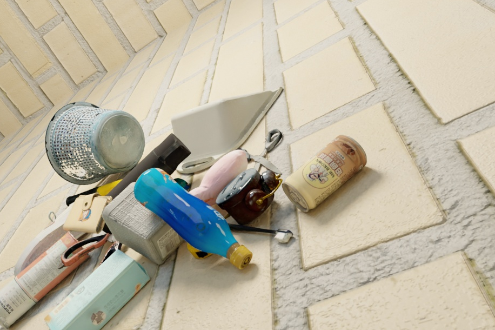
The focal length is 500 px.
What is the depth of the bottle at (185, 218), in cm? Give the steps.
Edge pixels: (139, 177), (248, 264)
Real size parallel to the image plane ≈ 21.0 cm
Size in pixels = √((248 - 139)² + (264 - 177)²) = 139 px
Distance from the camera = focal length · real size / size in pixels = 500 · 21.0 / 139 = 75.5 cm
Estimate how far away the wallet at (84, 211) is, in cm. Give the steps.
Edge pixels: (63, 229), (111, 197)
Real size parallel to the image plane ≈ 11.7 cm
Size in pixels = √((111 - 63)² + (229 - 197)²) = 58 px
Distance from the camera = focal length · real size / size in pixels = 500 · 11.7 / 58 = 100.9 cm
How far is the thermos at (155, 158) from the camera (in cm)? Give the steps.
Edge pixels: (111, 199), (178, 138)
Real size parallel to the image plane ≈ 18.8 cm
Size in pixels = √((178 - 111)² + (199 - 138)²) = 91 px
Distance from the camera = focal length · real size / size in pixels = 500 · 18.8 / 91 = 103.3 cm
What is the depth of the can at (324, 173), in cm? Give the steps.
Edge pixels: (290, 201), (359, 144)
Real size parallel to the image plane ≈ 13.0 cm
Size in pixels = √((359 - 290)² + (201 - 144)²) = 89 px
Distance from the camera = focal length · real size / size in pixels = 500 · 13.0 / 89 = 73.0 cm
